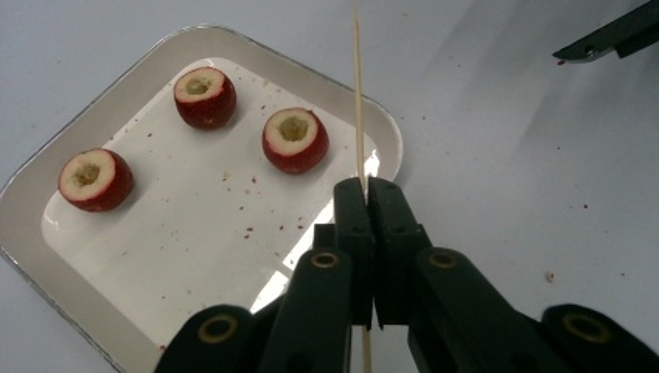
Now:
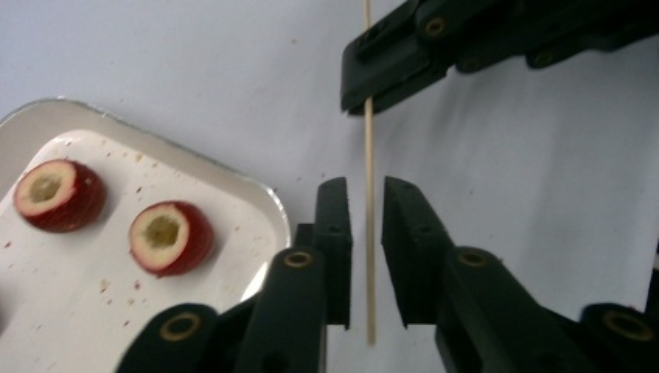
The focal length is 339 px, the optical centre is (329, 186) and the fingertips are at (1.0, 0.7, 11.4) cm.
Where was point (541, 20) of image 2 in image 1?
out of view
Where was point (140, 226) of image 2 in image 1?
[275, 121]
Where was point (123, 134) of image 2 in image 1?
[257, 61]
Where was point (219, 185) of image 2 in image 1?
[333, 112]
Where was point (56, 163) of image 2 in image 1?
[208, 70]
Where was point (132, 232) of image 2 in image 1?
[268, 126]
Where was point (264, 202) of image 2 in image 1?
[375, 127]
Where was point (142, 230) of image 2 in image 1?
[276, 125]
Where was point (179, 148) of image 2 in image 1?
[311, 71]
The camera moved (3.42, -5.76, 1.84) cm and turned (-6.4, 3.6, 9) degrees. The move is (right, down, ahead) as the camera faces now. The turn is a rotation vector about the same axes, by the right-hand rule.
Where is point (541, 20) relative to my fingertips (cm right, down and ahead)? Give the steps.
Match in image 1: out of view, so can't triangulate
Depth ≈ 10.0 cm
Right of the camera = (x - centre x) × depth / focal length = (541 - 329) × 10.0 / 339 = 6.3 cm
Down from the camera = (y - centre y) × depth / focal length = (20 - 186) × 10.0 / 339 = -4.9 cm
Offset = (right, down, depth) - fingertips = (6.3, -4.9, 10.0) - (1.0, 0.7, 11.4) = (5.3, -5.6, -1.4) cm
Would the fingertips close on that exact spot? no
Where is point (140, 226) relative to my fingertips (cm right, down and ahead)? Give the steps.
Match in image 1: (275, 121)
Lens distortion: small
Corrected for the turn = (275, 121) rotated by (6.4, -3.6, -9) degrees = (238, 91)
Disparity in y = 91 - 226 = -135 px
Pixels from centre = 91 - 186 = -95 px
Depth = (focal length × move down - pixels from centre × move ahead) / disparity = (339 × (-5.76) - (-95) × 1.84) / (-135) = (-1952.64 - (-174.8)) / (-135) = -1777.84 / (-135) = 13.2 cm
Right of the camera = (x - centre x) × depth / focal length = (140 - 329) × 13.2 / 339 = -7.4 cm
Down from the camera = (y - centre y) × depth / focal length = (226 - 186) × 13.2 / 339 = 1.6 cm
Offset = (right, down, depth) - fingertips = (-7.4, 1.6, 13.2) - (1.0, 0.7, 11.4) = (-8.4, 0.9, 1.8) cm
Would the fingertips close on that exact spot? no
